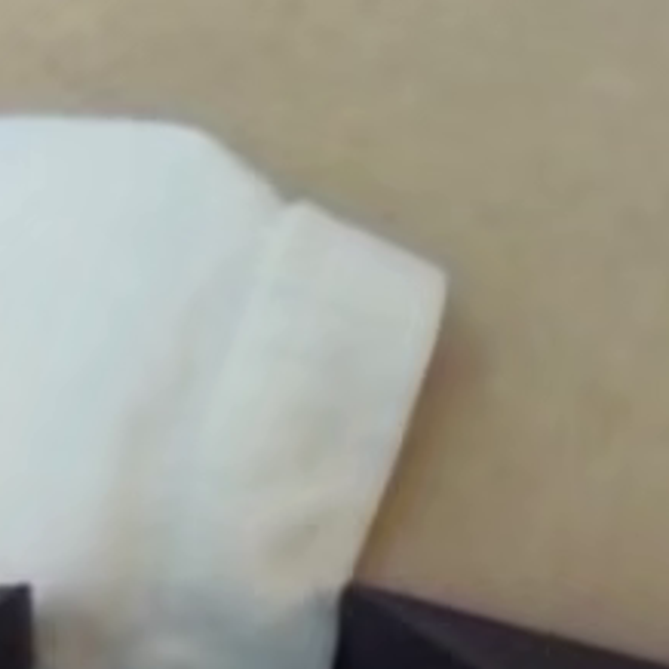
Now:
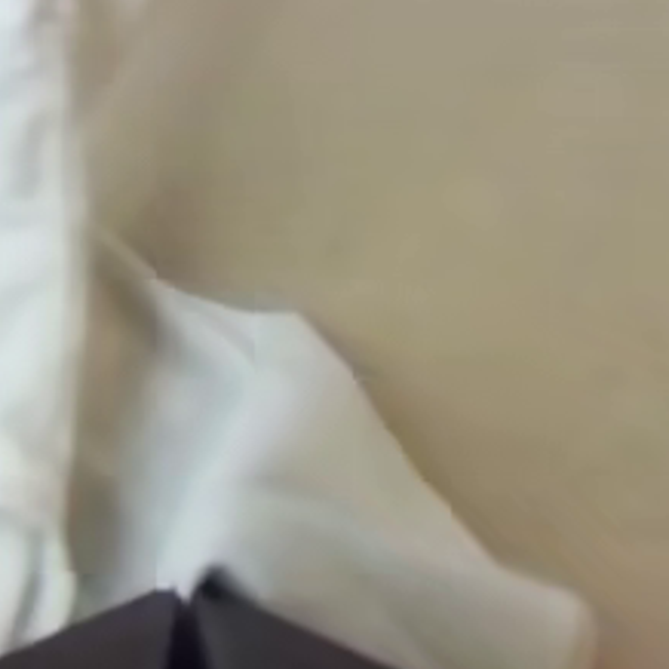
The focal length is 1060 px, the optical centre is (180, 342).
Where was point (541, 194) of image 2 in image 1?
out of view
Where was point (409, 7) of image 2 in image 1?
out of view
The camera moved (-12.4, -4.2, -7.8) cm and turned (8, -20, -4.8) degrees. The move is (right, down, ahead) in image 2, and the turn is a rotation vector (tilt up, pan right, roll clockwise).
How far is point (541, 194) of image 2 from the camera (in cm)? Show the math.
Match in image 1: out of view, so can't triangulate
Depth ≈ 34.8 cm
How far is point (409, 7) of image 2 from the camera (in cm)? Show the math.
Match in image 1: out of view, so can't triangulate
Depth ≈ 46.1 cm
